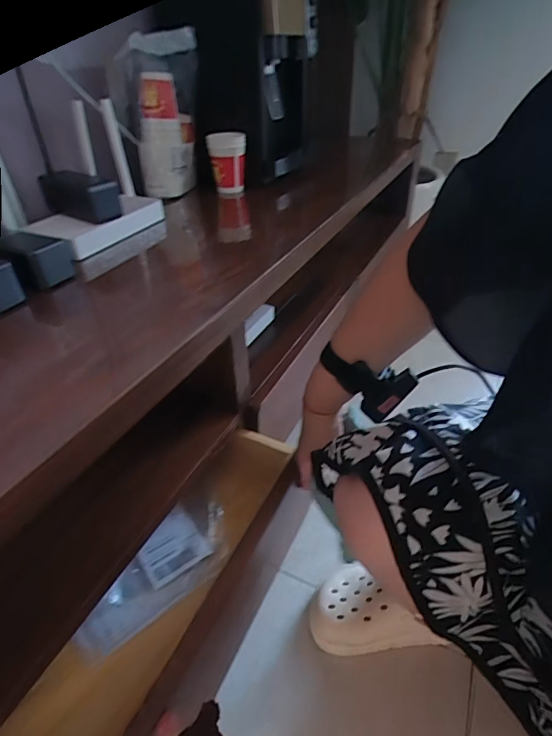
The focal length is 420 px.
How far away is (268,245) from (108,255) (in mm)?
469

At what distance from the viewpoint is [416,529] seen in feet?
0.901

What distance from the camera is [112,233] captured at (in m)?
0.627

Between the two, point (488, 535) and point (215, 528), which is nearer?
point (488, 535)

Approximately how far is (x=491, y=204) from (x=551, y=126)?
0.074 metres

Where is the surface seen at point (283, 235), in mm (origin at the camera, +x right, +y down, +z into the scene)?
(17, -322, 1013)

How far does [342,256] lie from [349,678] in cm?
132.0

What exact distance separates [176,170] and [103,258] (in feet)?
1.083

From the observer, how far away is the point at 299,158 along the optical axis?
988 millimetres

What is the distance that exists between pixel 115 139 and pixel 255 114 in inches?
11.21

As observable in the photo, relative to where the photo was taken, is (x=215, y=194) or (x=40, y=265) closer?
(x=40, y=265)

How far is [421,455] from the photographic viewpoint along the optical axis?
291mm

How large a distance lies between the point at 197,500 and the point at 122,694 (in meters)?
0.246

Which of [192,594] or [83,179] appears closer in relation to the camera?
[192,594]

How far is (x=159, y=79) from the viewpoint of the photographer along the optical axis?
75.1 cm

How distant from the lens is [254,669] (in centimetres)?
59.3

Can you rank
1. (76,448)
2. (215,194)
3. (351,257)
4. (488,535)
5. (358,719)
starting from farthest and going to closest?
(351,257) > (215,194) > (358,719) > (76,448) > (488,535)

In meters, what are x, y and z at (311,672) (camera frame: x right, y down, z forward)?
(0.051, 0.434, 0.595)

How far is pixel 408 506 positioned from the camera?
275 millimetres

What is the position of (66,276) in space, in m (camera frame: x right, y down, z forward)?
(-0.269, -0.118, 0.537)

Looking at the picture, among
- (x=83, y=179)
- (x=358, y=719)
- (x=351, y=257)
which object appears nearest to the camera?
(x=358, y=719)

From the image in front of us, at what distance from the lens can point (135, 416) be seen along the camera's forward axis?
0.366 metres

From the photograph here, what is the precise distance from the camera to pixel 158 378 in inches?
15.08
